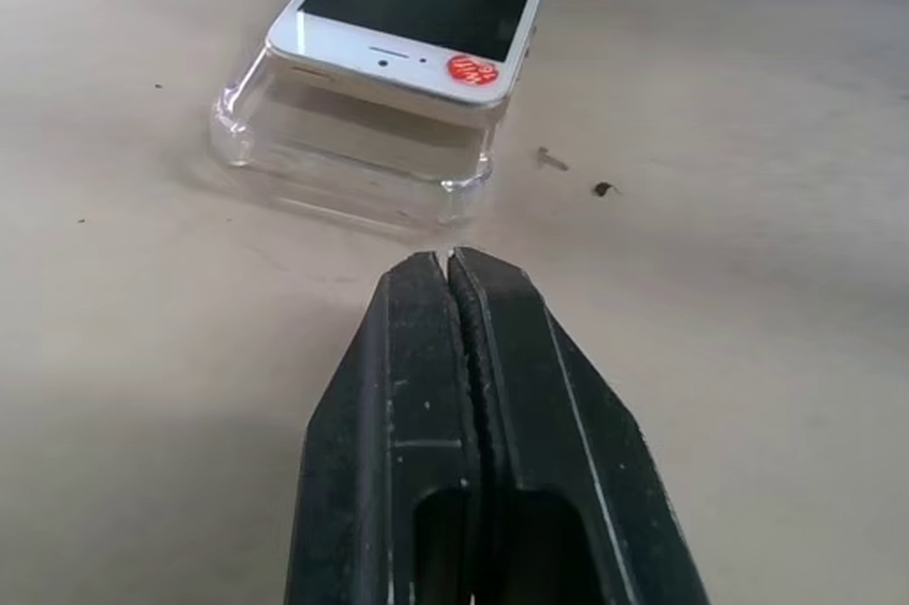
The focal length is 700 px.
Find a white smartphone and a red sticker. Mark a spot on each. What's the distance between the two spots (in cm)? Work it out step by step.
White smartphone: at (410, 18), depth ≈ 15.7 cm
Red sticker: at (465, 67), depth ≈ 14.8 cm
Gap in the image plane ≈ 1.8 cm
Depth gap = 15.7 - 14.8 = 0.9 cm
Total distance = sqrt(gap in the image plane^2 + depth gap^2) = sqrt(1.8^2 + 0.9^2) = 2.0 cm
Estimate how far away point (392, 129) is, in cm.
15.1
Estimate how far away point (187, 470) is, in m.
0.10
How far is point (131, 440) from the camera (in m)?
0.10
